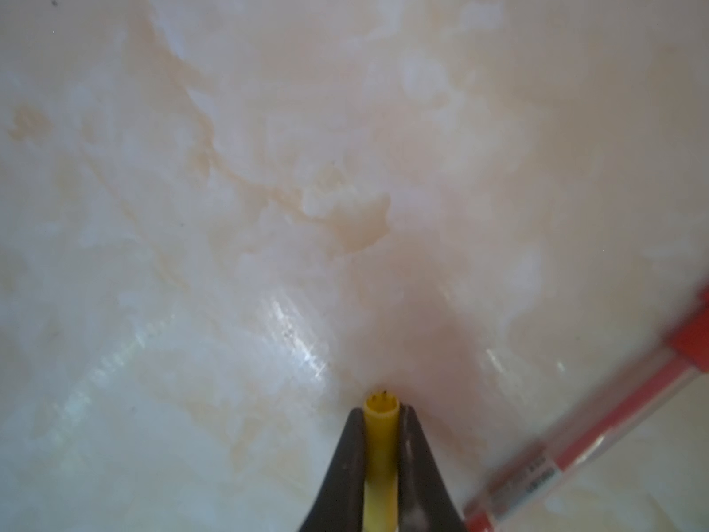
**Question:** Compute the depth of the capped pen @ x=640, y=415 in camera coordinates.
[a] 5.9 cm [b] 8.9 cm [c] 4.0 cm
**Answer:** b

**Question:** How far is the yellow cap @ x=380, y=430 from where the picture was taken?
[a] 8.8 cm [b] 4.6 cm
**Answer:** a

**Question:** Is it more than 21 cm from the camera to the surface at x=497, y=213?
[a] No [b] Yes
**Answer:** a

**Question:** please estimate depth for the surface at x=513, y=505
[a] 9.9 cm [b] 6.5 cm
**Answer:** a

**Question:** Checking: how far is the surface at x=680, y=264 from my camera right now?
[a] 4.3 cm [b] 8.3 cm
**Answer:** b

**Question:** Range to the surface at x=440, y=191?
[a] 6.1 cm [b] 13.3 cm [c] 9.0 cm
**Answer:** c

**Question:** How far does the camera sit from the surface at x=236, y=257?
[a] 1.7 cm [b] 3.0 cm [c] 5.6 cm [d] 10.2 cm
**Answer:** d

